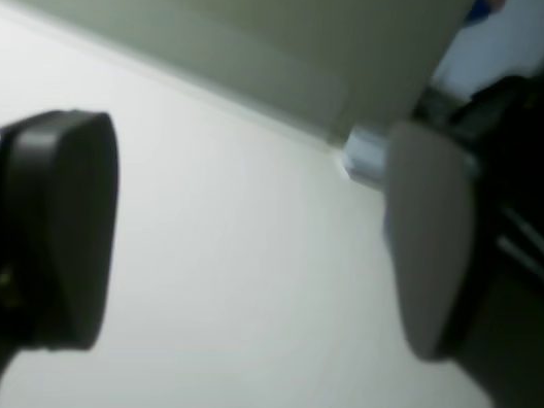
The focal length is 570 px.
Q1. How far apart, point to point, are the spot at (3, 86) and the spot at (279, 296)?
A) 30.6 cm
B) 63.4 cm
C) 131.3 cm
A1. A)

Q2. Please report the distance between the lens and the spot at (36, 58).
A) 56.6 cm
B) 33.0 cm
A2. A)

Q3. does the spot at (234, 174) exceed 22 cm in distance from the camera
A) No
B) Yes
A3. B)

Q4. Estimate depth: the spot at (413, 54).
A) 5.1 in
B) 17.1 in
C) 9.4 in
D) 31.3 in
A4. D)

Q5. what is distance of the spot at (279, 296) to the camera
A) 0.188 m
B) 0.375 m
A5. B)

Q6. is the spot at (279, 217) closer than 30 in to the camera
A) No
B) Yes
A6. B)

